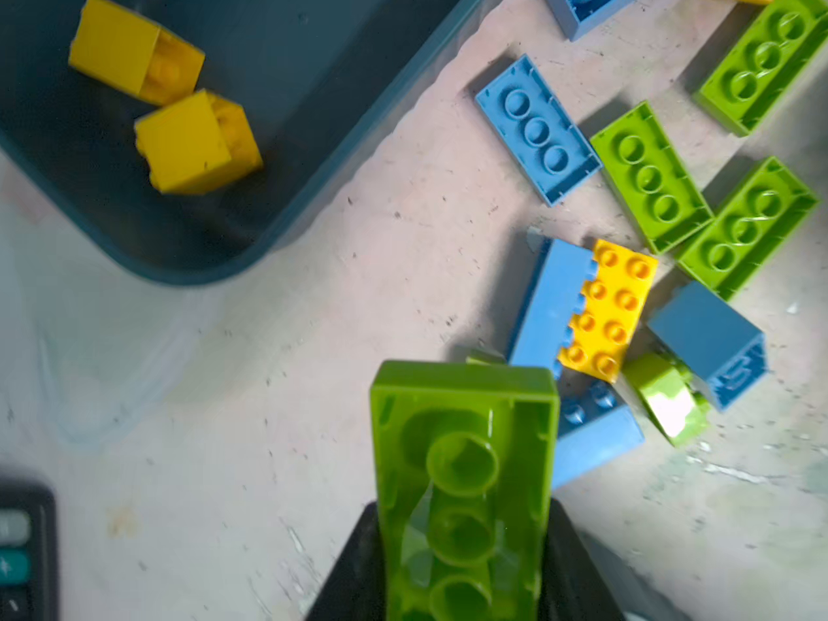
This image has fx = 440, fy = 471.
(1) If you numbered the lime green brick at pixel column 791, row 28 and the yellow brick at pixel column 125, row 50 from right to left, which would get number 1: the lime green brick at pixel column 791, row 28 or the yellow brick at pixel column 125, row 50? Return JSON.
Solution: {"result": "the lime green brick"}
(2) Suppose a calibration error shifted a marker from the yellow brick at pixel column 125, row 50 to the lime green brick at pixel column 791, row 28. In which direction is the shift, right or left? Return JSON.
Solution: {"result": "right"}
